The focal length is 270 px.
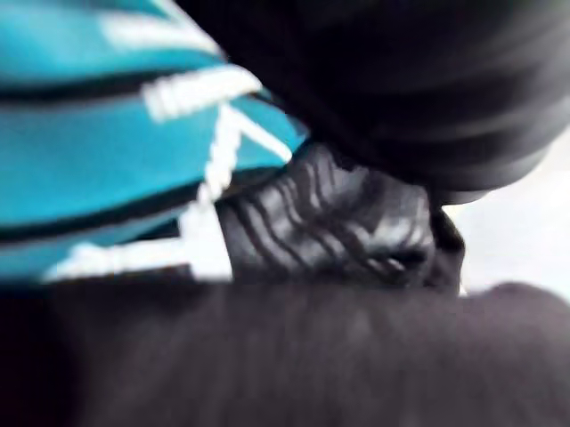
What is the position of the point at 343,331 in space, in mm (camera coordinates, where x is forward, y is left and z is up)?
(47, -9, -19)

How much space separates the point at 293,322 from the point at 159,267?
28mm

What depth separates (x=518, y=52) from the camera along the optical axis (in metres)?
0.062

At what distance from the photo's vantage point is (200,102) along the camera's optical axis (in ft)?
0.229

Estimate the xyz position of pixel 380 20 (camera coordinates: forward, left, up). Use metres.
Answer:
(0.070, -0.023, 0.052)

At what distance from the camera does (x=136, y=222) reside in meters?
0.064

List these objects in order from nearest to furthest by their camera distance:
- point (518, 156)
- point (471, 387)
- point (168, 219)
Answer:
point (471, 387), point (168, 219), point (518, 156)

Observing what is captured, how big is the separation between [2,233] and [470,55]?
0.109 m

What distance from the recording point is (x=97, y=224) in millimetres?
60

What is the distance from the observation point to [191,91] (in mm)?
68

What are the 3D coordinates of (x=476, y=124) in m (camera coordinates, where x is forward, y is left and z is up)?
(0.084, -0.057, 0.030)

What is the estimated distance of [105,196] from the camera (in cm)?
6.0

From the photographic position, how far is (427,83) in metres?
0.078

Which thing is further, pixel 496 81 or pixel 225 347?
pixel 496 81

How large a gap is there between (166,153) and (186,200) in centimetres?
1.2

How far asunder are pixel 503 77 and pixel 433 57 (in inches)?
0.73

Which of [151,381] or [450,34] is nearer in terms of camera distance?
[151,381]

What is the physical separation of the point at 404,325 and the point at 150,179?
6.2 cm

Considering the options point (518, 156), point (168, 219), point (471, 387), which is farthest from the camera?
point (518, 156)

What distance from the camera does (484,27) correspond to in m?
0.061

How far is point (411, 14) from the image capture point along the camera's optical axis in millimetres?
66

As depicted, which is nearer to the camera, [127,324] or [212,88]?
[127,324]
